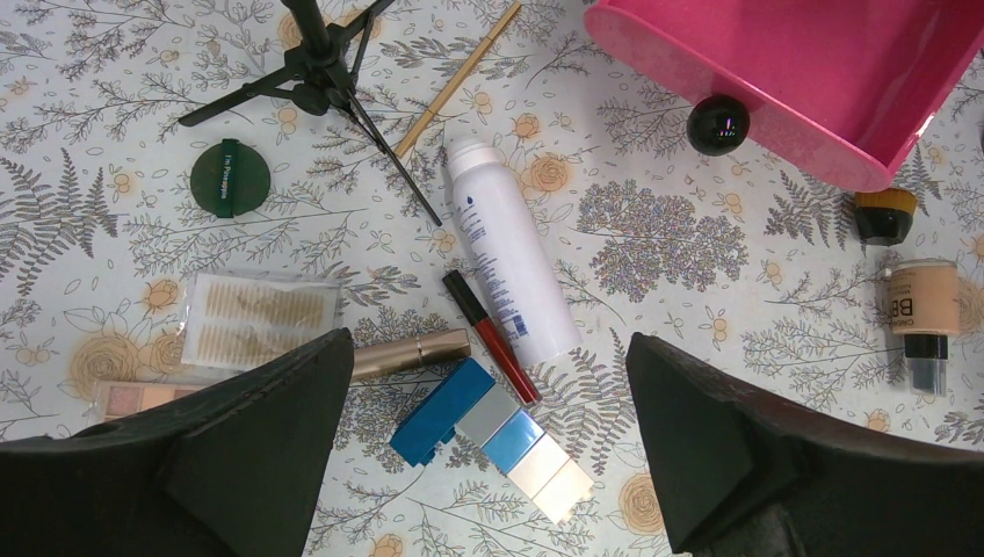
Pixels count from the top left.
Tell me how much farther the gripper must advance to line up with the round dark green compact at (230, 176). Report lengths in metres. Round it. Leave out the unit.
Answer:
0.18
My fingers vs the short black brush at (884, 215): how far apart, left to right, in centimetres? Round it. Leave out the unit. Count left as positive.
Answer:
-29
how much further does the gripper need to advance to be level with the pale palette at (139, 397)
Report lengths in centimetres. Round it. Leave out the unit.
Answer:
6
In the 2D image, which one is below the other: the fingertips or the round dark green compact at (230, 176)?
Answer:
the fingertips
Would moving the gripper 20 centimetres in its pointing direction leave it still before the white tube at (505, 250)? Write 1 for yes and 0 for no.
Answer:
0
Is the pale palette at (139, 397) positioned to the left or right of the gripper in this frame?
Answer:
left
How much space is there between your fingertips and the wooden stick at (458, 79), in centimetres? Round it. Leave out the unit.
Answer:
28
